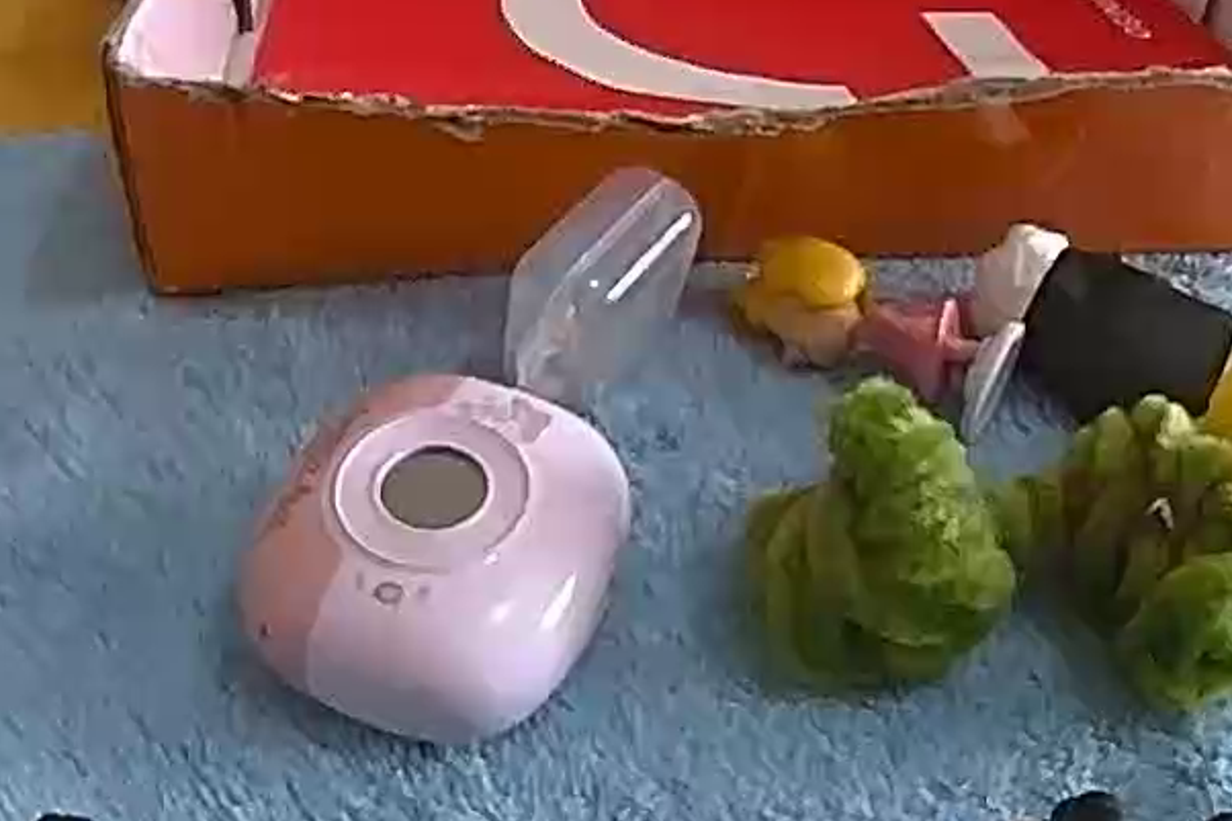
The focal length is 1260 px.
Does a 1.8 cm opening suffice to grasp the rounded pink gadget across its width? no
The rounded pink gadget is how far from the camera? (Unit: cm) 14.7 cm
